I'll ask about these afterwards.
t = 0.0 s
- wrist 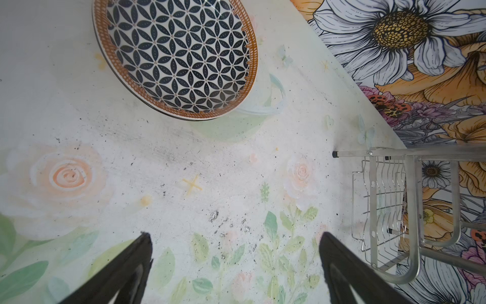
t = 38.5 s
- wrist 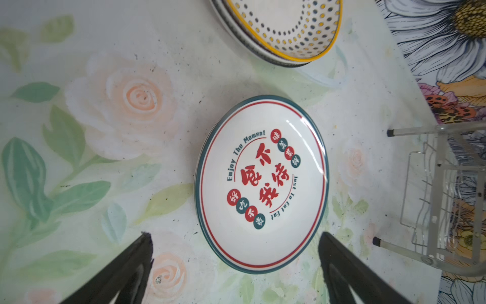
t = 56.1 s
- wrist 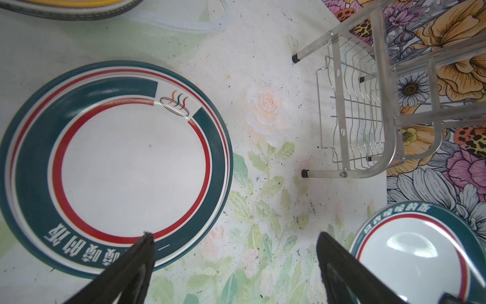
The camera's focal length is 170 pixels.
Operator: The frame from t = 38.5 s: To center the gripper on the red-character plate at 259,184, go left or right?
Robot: The red-character plate at 259,184 lies to the gripper's right.
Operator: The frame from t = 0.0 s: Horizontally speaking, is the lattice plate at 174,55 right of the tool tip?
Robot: No
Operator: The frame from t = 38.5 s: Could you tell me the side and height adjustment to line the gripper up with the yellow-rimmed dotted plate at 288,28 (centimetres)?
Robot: The lateral and vertical move bringing the gripper in line with the yellow-rimmed dotted plate at 288,28 is 7.2 cm to the right and 11.6 cm up.
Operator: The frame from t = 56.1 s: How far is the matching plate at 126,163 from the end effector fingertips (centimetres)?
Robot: Measured at the fingertips, my distance to the matching plate at 126,163 is 14.9 cm.
